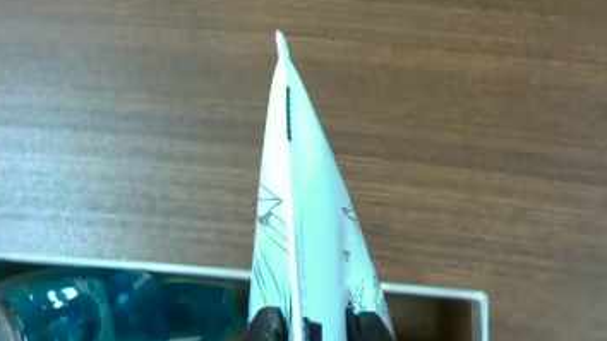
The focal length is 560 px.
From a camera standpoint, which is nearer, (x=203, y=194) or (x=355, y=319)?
(x=355, y=319)

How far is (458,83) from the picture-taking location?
0.29 m

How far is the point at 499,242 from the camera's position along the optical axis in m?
0.27

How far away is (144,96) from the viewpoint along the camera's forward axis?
1.012 ft

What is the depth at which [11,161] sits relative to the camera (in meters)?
0.31

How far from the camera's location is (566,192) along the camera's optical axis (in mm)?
275

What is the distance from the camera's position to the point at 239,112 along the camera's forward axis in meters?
0.30

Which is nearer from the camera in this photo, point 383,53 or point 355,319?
point 355,319

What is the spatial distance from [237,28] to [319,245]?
0.24 metres

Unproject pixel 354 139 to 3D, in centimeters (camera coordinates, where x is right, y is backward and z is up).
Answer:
(2.7, -29.2, 1.7)

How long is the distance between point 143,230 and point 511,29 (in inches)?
8.85

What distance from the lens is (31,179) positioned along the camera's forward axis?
304 mm

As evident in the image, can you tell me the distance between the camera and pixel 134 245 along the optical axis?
11.43 inches

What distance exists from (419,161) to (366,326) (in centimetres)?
21.0

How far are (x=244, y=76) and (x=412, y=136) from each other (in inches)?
3.83

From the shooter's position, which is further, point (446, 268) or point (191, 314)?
point (446, 268)

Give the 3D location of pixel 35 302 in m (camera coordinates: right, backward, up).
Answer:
(-0.067, -0.145, -0.033)
